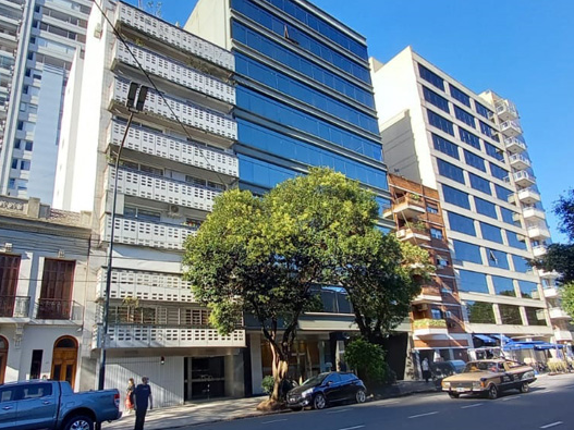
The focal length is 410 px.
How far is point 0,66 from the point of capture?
47288 mm

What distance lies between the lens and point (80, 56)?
108ft

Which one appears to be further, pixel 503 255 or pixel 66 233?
pixel 503 255

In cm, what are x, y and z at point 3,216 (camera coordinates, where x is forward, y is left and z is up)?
(1709, 1216, -13)

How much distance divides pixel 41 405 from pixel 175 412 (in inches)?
316

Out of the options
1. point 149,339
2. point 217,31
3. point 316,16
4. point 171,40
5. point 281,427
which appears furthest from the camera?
point 316,16

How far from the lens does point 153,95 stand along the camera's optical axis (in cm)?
2402

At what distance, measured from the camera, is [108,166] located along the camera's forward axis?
822 inches

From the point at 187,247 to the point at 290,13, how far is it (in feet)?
82.9

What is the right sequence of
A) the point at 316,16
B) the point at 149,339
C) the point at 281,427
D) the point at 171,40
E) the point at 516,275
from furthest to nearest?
the point at 516,275 > the point at 316,16 > the point at 171,40 > the point at 149,339 > the point at 281,427

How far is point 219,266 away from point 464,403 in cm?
1092

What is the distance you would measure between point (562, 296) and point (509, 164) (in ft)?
59.3

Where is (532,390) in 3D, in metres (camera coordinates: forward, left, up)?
(19.67, -12.17, -8.81)

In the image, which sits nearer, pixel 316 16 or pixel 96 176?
pixel 96 176

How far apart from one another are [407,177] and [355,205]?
81.3 feet

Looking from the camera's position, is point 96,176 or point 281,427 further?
point 96,176

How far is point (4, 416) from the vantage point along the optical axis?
371 inches

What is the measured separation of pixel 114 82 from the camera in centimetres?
2262

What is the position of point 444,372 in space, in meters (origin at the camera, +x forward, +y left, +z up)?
(26.67, -10.65, -10.78)

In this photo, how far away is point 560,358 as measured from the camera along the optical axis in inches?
1659

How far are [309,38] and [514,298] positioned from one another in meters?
33.0

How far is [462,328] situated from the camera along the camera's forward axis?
3579 centimetres

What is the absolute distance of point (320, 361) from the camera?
2662 cm
